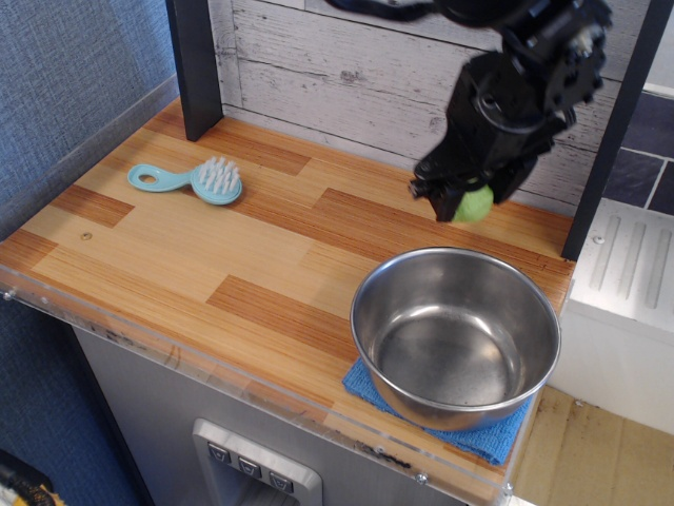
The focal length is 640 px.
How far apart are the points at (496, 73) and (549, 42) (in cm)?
6.5
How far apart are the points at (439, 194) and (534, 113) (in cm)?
8.3
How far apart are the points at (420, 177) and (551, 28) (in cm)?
13.3
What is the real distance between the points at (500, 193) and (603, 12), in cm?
18.2
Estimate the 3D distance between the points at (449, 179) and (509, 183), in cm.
5.6
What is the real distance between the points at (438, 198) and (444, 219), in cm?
3.2
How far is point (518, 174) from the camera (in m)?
0.414
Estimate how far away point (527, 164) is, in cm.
40.8
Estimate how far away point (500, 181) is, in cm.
43.9
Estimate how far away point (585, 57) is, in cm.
29.3
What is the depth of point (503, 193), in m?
0.441
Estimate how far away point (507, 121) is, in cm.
34.5
